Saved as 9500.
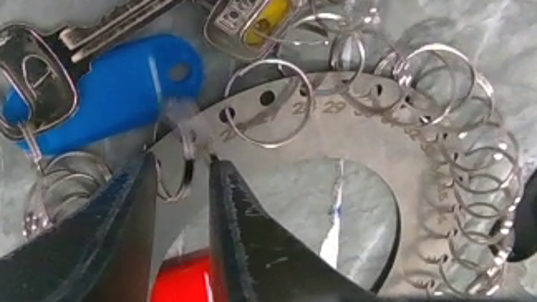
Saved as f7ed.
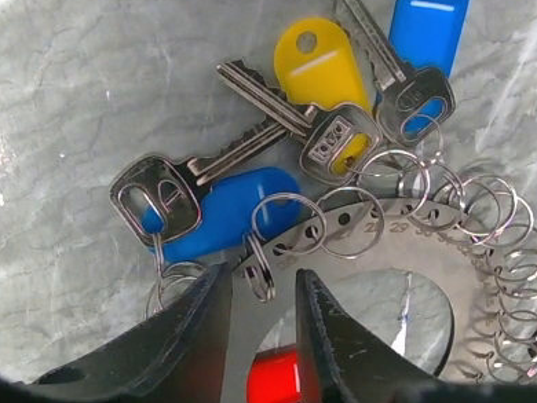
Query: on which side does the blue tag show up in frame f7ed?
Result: right
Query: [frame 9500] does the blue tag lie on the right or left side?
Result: left
